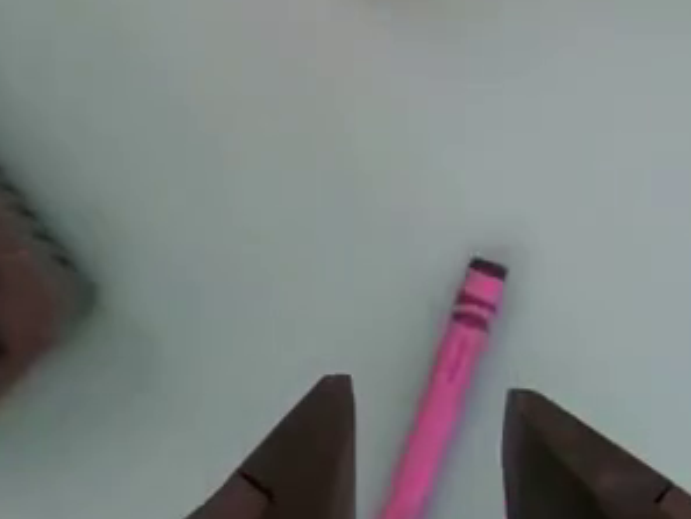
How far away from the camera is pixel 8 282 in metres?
0.167

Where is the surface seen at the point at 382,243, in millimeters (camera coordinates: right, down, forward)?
(8, -3, 165)

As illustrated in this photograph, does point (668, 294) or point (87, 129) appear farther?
point (87, 129)

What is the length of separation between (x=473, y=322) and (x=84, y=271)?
9.1 cm

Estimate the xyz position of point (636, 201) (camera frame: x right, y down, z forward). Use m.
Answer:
(0.060, -0.012, 0.155)

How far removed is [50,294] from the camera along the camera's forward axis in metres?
0.163

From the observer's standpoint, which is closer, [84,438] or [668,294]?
[668,294]

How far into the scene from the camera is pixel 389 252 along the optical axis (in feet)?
0.541

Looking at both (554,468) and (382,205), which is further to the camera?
(382,205)

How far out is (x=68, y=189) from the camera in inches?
7.13

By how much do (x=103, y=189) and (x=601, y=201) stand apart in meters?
0.112

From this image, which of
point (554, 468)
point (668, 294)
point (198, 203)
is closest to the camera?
point (554, 468)

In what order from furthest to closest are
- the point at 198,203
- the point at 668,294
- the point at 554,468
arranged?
the point at 198,203 → the point at 668,294 → the point at 554,468

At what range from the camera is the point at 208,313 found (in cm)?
17.4

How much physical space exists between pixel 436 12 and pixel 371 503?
4.26 inches

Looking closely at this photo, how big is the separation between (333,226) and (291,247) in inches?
0.42

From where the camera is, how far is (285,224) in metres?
0.170

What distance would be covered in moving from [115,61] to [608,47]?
11.1 centimetres

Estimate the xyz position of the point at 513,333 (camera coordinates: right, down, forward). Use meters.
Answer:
(0.036, 0.016, 0.158)

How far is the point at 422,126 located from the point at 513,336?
1.94 inches

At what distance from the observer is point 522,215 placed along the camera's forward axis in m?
0.160

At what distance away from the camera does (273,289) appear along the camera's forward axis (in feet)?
0.559

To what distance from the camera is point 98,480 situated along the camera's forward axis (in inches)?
6.99
